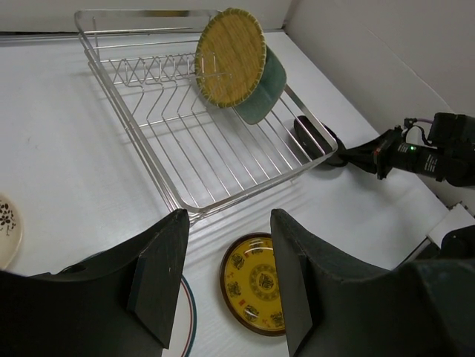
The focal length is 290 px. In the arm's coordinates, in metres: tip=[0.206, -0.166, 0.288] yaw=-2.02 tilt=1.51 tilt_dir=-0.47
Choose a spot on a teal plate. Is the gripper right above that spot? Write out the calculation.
Teal plate: at (256, 107)
Spot straight below the gripper: (163, 318)
Gap right in the picture ≈ 0.108 m
Gap up in the picture ≈ 0.354 m
Picture right, in the arm's axes = (cos(yaw), sin(yaw)) = (cos(-2.02), sin(-2.02)) = (-0.434, -0.901)
Picture up, in the arm's axes = (-sin(yaw), cos(yaw)) = (0.901, -0.434)
Move = gap right * picture right + gap up * picture up = 0.108 * (-0.434, -0.901) + 0.354 * (0.901, -0.434) = (0.272, -0.251) m
Target = tip + move = (0.206, -0.166) + (0.272, -0.251) = (0.478, -0.417) m
Length of the move = sqrt(0.272^2 + (-0.251)^2) = 0.370 m
Lined up (within 0.02 m)? 0.370 >= 0.02, so no
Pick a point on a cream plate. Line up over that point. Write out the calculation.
Cream plate: at (10, 219)
Spot straight below the gripper: (163, 318)
Gap right in the picture ≈ -0.207 m
Gap up in the picture ≈ 0.101 m
Picture right, in the arm's axes = (cos(yaw), sin(yaw)) = (cos(-2.02), sin(-2.02)) = (-0.434, -0.901)
Picture up, in the arm's axes = (-sin(yaw), cos(yaw)) = (0.901, -0.434)
Move = gap right * picture right + gap up * picture up = -0.207 * (-0.434, -0.901) + 0.101 * (0.901, -0.434) = (0.181, 0.143) m
Target = tip + move = (0.206, -0.166) + (0.181, 0.143) = (0.387, -0.023) m
Length of the move = sqrt(0.181^2 + 0.143^2) = 0.231 m
Lined up before moving (within 0.02 m)? 0.231 >= 0.02, so no
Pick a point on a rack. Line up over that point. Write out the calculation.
Rack: at (206, 160)
Spot straight below the gripper: (163, 318)
Gap right in the picture ≈ 0.038 m
Gap up in the picture ≈ 0.267 m
Picture right, in the arm's axes = (cos(yaw), sin(yaw)) = (cos(-2.02), sin(-2.02)) = (-0.434, -0.901)
Picture up, in the arm's axes = (-sin(yaw), cos(yaw)) = (0.901, -0.434)
Move = gap right * picture right + gap up * picture up = 0.038 * (-0.434, -0.901) + 0.267 * (0.901, -0.434) = (0.224, -0.150) m
Target = tip + move = (0.206, -0.166) + (0.224, -0.150) = (0.430, -0.316) m
Length of the move = sqrt(0.224^2 + (-0.150)^2) = 0.270 m
Lined up before moving (within 0.02 m)? 0.270 >= 0.02, so no
